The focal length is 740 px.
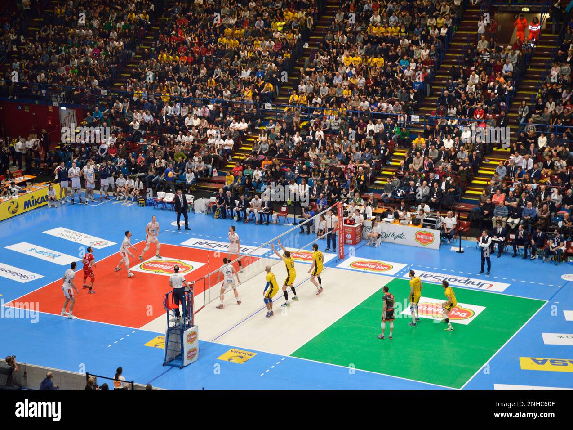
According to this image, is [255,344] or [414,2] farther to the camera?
[414,2]

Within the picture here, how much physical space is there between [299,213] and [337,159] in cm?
316

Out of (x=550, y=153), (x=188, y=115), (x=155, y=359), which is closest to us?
(x=155, y=359)

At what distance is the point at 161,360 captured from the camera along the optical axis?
20227mm

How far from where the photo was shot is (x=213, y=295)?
23.5 m

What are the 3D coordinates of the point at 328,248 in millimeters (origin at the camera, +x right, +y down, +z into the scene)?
(1707, 1353, 29847)

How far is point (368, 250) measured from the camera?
1178 inches

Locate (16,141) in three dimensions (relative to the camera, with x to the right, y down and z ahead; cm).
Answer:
(-1579, -430, 4315)

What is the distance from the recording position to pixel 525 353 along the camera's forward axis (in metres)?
20.5

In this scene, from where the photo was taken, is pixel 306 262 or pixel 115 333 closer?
pixel 115 333

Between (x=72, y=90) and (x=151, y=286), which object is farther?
(x=72, y=90)

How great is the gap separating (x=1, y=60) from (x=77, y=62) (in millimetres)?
6191

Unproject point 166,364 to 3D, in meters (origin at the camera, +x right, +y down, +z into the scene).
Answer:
(-3.23, 4.04, 19.95)

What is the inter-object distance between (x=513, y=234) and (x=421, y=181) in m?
4.93

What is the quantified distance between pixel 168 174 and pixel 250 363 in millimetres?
18708

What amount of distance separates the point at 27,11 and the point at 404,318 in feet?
132

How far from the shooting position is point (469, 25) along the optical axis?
40.9m

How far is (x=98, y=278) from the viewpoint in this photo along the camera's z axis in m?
26.9

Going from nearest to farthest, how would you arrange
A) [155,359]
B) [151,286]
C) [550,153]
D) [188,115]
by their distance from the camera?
[155,359] < [151,286] < [550,153] < [188,115]

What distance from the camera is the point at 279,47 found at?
4312cm

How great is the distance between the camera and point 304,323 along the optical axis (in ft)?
74.4

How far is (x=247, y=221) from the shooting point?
111 feet

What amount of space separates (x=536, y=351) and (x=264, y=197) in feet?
52.5
